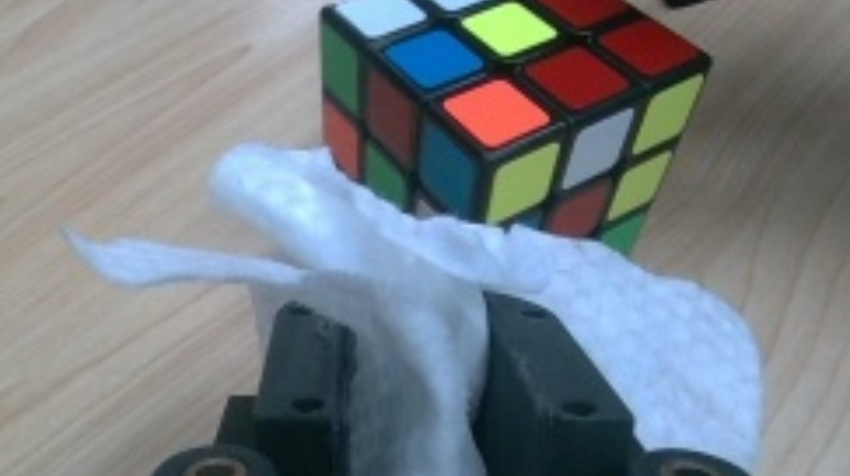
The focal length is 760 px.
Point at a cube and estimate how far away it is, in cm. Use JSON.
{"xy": [508, 89], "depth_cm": 13.7}
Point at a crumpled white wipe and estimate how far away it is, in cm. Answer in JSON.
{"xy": [418, 292], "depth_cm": 8.6}
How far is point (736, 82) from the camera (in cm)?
23.0
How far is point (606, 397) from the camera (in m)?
0.071
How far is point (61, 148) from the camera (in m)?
0.215
